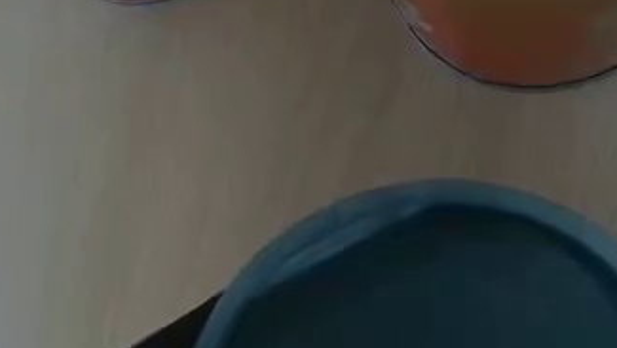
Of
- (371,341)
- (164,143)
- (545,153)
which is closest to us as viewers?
(371,341)

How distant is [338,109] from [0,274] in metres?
0.097

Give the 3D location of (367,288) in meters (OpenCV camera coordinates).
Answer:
(0.008, 0.016, 0.083)

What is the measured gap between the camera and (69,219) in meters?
0.158

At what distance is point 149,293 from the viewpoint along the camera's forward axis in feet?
0.495

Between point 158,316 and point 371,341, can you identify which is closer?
point 371,341

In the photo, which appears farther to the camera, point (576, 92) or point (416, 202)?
point (576, 92)

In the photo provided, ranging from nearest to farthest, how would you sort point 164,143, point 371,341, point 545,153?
1. point 371,341
2. point 545,153
3. point 164,143

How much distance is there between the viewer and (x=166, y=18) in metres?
0.151

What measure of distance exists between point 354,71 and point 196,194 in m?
0.046

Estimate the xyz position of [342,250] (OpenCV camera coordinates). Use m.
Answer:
(0.005, 0.011, 0.085)

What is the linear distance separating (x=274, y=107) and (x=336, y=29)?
22mm

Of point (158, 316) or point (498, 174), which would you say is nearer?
point (498, 174)

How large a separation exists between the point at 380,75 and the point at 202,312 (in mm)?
67

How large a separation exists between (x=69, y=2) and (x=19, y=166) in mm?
42

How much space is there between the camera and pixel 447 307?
0.266 ft

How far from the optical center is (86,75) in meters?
0.157

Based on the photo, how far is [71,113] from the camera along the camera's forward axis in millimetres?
158

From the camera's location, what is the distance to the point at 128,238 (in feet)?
0.501

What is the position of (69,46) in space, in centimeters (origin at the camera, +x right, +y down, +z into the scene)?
(-5.7, -3.0, 15.8)

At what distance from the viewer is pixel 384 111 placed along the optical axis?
0.135 m

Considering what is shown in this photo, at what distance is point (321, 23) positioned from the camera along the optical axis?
0.139 metres

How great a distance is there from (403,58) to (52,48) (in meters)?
0.087
